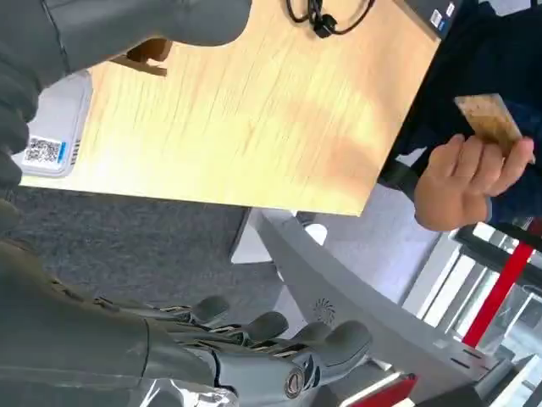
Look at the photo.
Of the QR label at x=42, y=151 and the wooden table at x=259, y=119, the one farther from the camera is the wooden table.
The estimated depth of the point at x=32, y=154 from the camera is 25.9 cm.
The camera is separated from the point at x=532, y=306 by 296.0 cm.
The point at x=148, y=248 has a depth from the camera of 130.9 cm.
